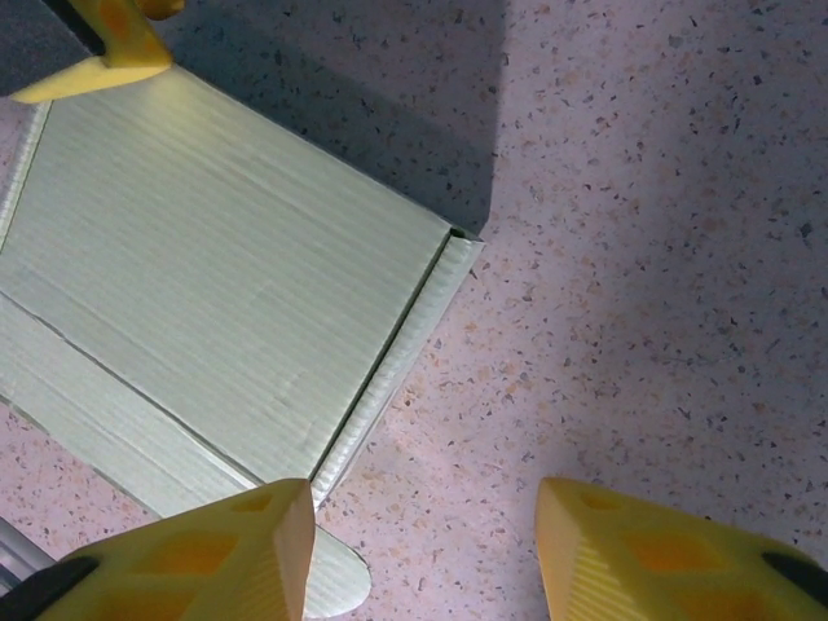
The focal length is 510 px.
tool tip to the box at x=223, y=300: 9.9 cm
